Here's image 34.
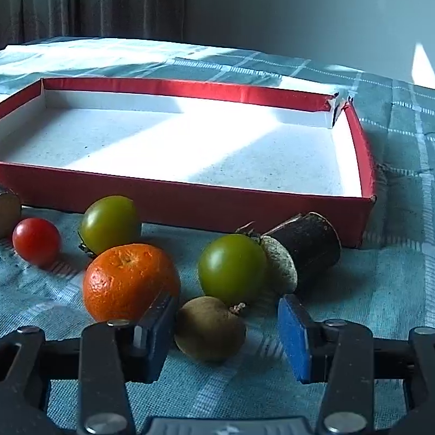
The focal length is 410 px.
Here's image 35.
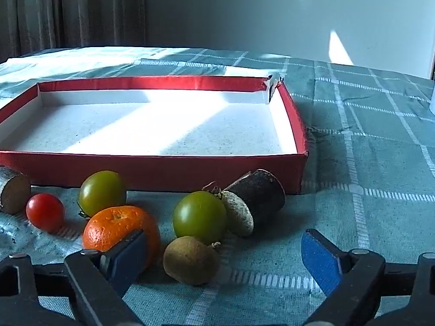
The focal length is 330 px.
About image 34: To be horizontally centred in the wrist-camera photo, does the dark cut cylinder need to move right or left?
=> left
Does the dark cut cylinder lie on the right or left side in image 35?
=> left
